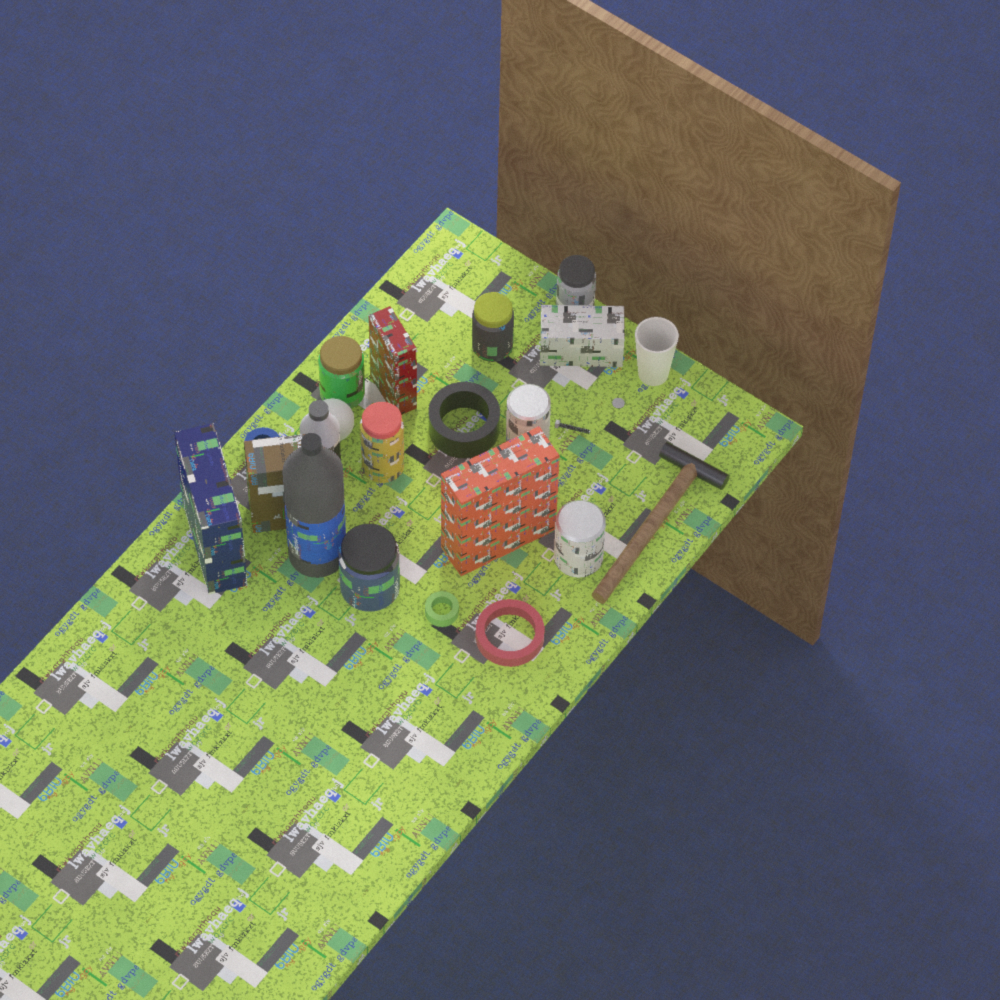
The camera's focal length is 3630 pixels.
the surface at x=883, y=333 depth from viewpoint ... 6.78 meters
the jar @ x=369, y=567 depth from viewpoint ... 5.32 meters
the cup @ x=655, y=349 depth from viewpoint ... 5.64 meters
